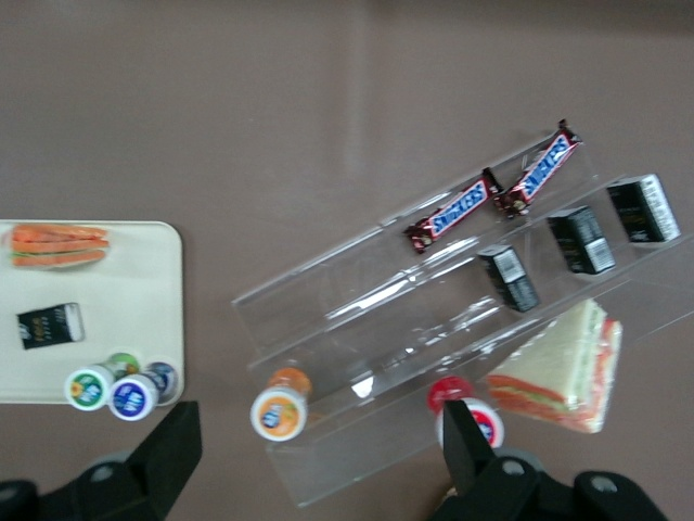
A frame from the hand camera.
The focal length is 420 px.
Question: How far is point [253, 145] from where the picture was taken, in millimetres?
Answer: 590 mm.

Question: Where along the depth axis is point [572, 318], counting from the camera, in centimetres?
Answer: 43.2 cm.

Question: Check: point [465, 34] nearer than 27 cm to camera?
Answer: No.

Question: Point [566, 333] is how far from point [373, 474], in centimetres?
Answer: 36.5 cm.

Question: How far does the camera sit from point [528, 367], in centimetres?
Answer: 40.7 cm.

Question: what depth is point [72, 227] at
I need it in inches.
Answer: 21.9 in.

